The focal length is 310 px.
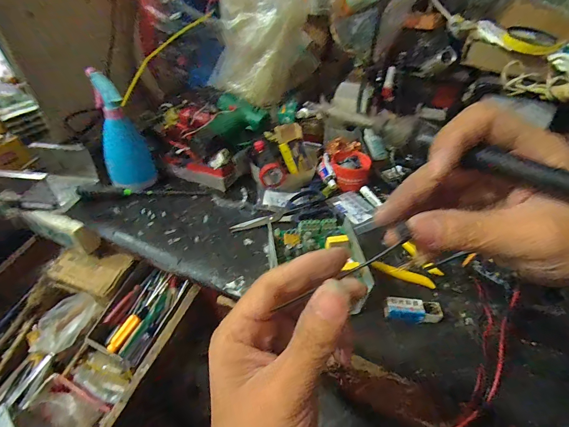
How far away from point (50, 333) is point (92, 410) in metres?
0.150

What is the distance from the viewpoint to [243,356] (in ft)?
0.520

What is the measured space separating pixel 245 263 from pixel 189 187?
22.2 cm

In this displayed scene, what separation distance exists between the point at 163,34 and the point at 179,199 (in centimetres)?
41.0

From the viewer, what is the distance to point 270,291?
0.534 feet

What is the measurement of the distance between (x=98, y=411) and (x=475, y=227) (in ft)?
1.736

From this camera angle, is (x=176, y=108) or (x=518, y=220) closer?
(x=518, y=220)

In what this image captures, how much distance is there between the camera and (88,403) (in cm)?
43.4

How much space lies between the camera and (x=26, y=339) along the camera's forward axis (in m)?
0.532

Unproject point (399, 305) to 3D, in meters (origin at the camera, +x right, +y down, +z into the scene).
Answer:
(0.149, 0.118, 0.395)

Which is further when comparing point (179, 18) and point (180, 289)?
point (179, 18)

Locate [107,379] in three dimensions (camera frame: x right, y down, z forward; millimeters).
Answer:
(-272, 256, 473)

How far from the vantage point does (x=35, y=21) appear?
1.870 ft

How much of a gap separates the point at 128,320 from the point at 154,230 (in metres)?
0.153

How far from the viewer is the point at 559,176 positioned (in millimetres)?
147

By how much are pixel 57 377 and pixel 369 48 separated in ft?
2.848

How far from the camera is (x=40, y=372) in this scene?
49.4 cm

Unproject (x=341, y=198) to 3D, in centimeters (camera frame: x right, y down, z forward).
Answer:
(10.9, -2.9, 58.4)

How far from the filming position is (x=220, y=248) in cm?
48.6

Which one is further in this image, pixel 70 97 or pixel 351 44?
pixel 351 44

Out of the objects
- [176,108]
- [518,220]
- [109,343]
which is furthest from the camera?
[176,108]

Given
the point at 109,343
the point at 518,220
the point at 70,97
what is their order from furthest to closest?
1. the point at 70,97
2. the point at 109,343
3. the point at 518,220

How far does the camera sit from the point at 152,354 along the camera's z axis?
45.9 centimetres
